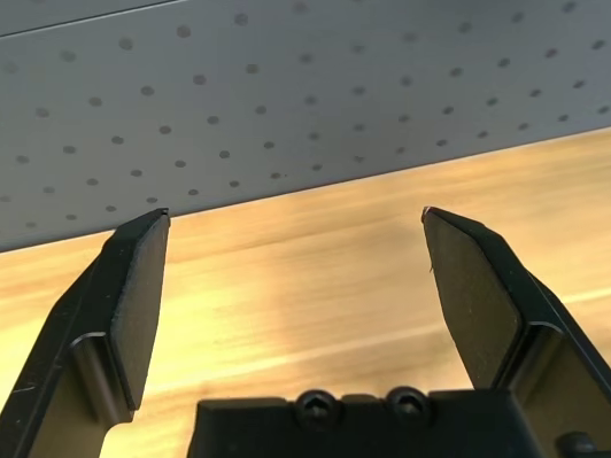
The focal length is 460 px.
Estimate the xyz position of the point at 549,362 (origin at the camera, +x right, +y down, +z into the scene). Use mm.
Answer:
(44, 24, 84)

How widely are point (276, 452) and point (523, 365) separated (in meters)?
0.05

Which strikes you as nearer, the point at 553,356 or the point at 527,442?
the point at 527,442

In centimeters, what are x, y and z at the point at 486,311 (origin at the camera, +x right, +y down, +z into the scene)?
(3.8, 1.7, 9.7)

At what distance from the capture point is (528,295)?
89 mm

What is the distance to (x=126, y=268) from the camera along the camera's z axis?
88mm

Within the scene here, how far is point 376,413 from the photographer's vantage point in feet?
0.21

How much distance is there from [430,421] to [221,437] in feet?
0.09

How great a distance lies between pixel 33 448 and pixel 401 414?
0.05m

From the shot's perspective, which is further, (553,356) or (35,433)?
(553,356)

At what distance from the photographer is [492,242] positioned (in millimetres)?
106

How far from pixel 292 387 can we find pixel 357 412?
175mm

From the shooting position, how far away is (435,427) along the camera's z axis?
0.06 metres

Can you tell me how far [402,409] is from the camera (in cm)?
6.6

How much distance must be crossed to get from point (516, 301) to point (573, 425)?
2.2cm

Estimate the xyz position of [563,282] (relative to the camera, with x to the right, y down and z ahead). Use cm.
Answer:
(13.2, 2.8, 23.8)

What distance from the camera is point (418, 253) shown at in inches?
10.32

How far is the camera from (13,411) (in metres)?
0.06

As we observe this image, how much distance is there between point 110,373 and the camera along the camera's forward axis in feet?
0.26

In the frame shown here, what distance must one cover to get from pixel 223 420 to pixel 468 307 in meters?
0.07
